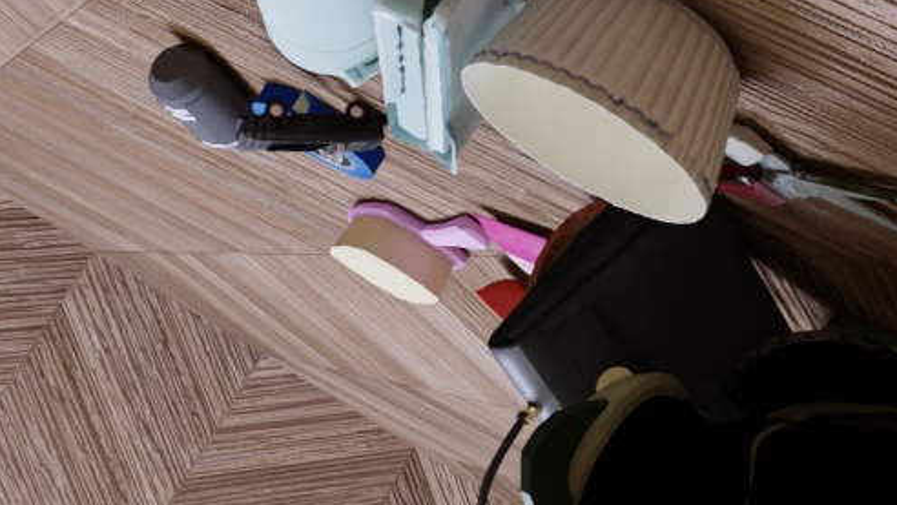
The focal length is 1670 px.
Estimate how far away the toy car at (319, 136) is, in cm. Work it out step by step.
Opposite edges: (237, 136), (386, 131)
Physical size parallel to the image plane ≈ 9.4 cm
Size in the image = √((386 − 237)² + (136 − 131)²) = 149 px
Depth = focal length × physical size ÷ size in the image = 1670 × 9.4 ÷ 149 = 105.4 cm
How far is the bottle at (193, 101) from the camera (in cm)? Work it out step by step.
Opposite edges: (153, 60), (240, 138)
Physical size parallel to the image plane ≈ 8.2 cm
Size in the image = √((240 − 153)² + (138 − 60)²) = 117 px
Depth = focal length × physical size ÷ size in the image = 1670 × 8.2 ÷ 117 = 117.0 cm
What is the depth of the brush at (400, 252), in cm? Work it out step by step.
Opposite edges: (329, 249), (487, 249)
Physical size parallel to the image plane ≈ 12.1 cm
Size in the image = 487 − 329 = 158 px
Depth = focal length × physical size ÷ size in the image = 1670 × 12.1 ÷ 158 = 127.9 cm
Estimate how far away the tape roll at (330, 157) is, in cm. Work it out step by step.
Opposite edges: (263, 85), (377, 174)
Physical size parallel to the image plane ≈ 9.9 cm
Size in the image = √((377 − 263)² + (174 − 85)²) = 145 px
Depth = focal length × physical size ÷ size in the image = 1670 × 9.9 ÷ 145 = 114.0 cm
